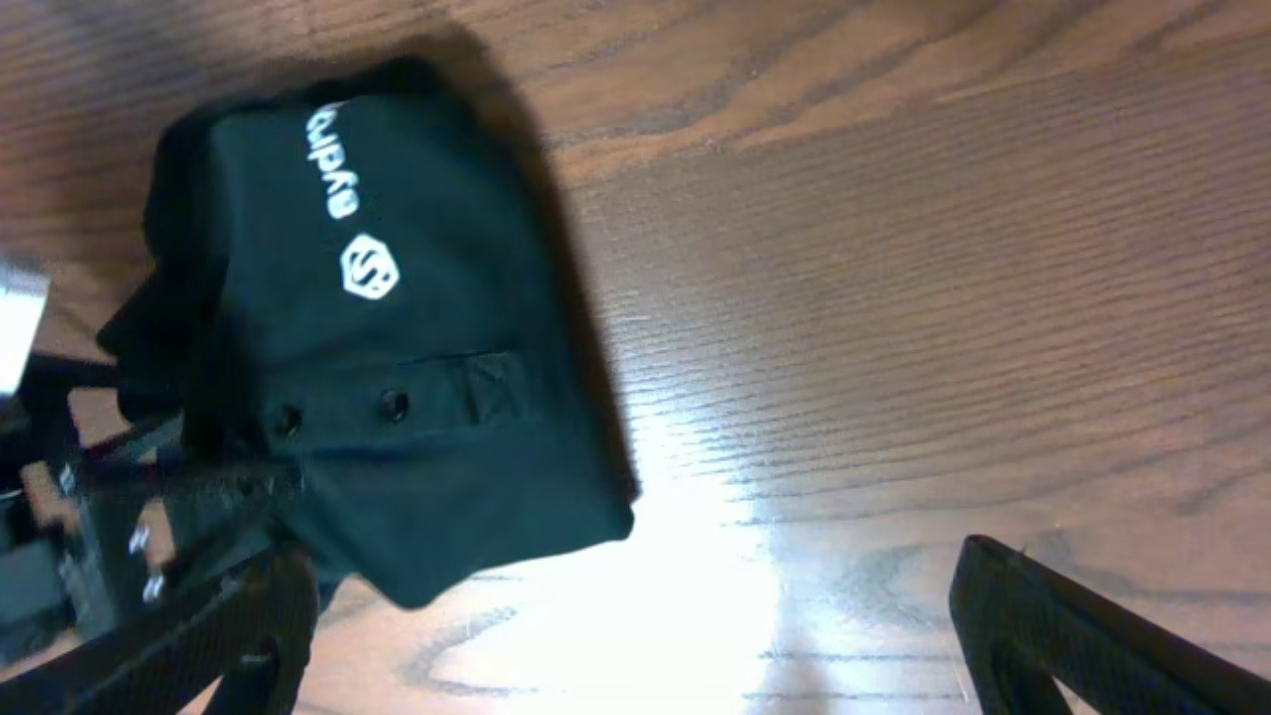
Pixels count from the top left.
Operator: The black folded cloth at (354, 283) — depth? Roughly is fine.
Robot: About 247 millimetres
